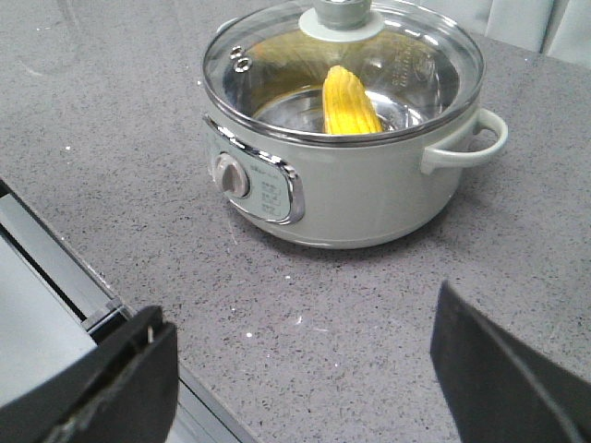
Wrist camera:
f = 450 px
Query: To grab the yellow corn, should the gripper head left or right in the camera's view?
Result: Right
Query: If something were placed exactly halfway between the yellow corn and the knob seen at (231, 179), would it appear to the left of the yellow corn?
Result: Yes
